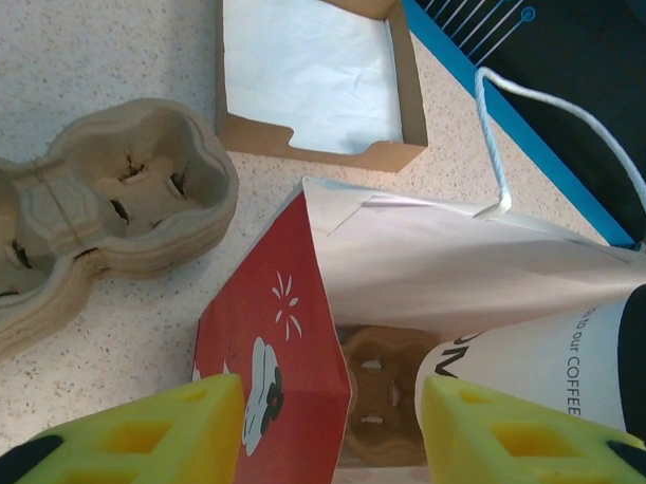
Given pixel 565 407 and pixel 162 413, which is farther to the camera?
pixel 565 407

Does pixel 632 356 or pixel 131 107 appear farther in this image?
pixel 131 107

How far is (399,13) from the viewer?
1.601ft

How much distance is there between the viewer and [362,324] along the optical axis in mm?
337

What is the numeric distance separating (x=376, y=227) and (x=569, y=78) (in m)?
0.546

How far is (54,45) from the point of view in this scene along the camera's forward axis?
0.365 m

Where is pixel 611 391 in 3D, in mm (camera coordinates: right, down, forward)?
(85, 44, 119)

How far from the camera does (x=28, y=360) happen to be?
0.284 meters

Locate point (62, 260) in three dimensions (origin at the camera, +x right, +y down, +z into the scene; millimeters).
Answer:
(-144, 10, 228)

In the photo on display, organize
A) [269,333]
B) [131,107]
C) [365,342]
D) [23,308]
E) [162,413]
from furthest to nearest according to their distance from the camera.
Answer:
1. [365,342]
2. [131,107]
3. [23,308]
4. [269,333]
5. [162,413]

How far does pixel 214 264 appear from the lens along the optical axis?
356mm

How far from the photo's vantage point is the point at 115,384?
0.982 ft

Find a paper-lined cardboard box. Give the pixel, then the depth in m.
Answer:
[306, 66], 0.440 m

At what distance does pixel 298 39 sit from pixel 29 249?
33.5 centimetres

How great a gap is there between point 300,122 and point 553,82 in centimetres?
37.7

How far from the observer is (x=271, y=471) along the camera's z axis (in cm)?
12.4

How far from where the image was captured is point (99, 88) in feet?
1.208

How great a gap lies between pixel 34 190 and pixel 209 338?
13.2 centimetres
